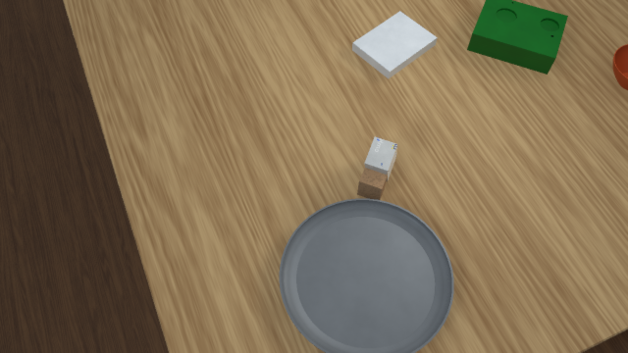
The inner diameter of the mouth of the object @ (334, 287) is 27.0 cm.
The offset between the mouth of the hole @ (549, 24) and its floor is 0.5 cm.
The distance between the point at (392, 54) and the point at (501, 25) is 23.2 cm.
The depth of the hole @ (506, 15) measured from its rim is 0.5 cm.
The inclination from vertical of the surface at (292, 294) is 72°.
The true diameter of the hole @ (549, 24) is 3.9 cm.
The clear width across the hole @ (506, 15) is 4.3 cm.
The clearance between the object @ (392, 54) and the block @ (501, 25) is 6.5 cm.
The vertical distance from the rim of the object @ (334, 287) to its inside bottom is 1.6 cm.
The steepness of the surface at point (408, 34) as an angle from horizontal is 0°.
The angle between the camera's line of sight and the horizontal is 59°.
